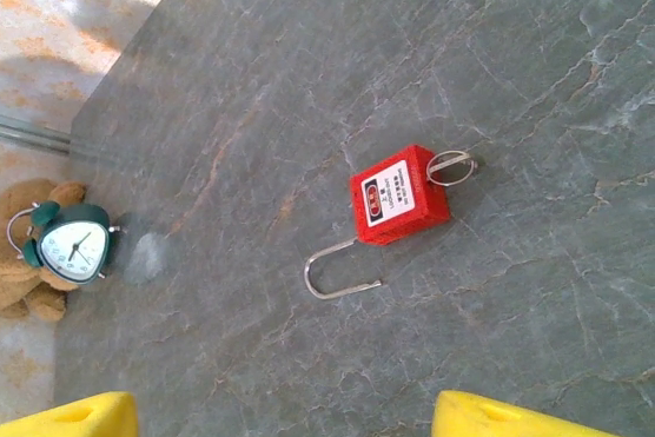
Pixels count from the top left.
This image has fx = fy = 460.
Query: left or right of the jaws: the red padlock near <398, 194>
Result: Right.
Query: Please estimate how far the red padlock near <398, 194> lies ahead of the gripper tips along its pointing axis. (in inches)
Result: 5.9 in.
